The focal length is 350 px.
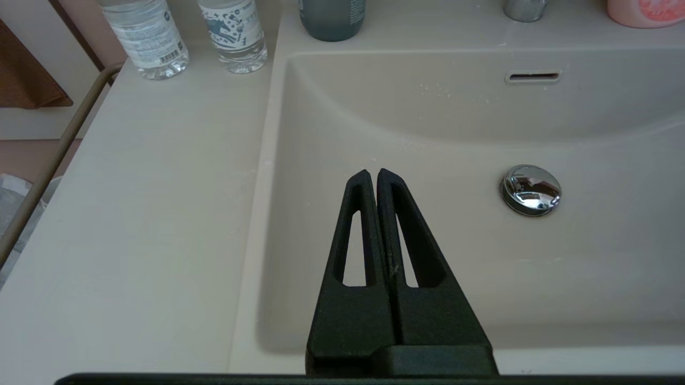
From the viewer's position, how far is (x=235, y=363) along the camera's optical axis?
0.689 ft

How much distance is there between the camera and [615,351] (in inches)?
8.15

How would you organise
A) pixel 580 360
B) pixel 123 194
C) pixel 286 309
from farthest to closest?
pixel 123 194 → pixel 286 309 → pixel 580 360

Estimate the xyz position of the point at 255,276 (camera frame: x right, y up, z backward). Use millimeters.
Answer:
(-60, -54, -239)

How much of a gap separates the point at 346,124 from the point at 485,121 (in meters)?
0.180

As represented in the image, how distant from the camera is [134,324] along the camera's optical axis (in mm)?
287

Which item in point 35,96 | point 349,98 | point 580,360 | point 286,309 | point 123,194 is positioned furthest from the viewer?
point 35,96

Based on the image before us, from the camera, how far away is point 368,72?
1.343 feet

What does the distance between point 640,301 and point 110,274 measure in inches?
20.41

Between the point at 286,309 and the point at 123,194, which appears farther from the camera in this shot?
the point at 123,194

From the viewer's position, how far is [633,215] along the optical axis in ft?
1.315

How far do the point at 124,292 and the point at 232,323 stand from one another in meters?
0.104

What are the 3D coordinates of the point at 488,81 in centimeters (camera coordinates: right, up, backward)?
(17.5, 14.1, -41.7)

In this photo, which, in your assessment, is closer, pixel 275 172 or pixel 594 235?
pixel 275 172

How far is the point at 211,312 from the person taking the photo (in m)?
0.292

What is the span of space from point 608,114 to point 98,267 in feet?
1.952

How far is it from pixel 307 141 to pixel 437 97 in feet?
0.570

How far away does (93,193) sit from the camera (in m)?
0.359

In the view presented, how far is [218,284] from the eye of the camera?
0.305m

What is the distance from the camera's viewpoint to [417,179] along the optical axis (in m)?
0.439

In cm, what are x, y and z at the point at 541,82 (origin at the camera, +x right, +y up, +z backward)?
(24.0, 14.0, -41.5)

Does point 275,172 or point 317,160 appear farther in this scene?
point 317,160

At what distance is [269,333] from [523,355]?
162mm
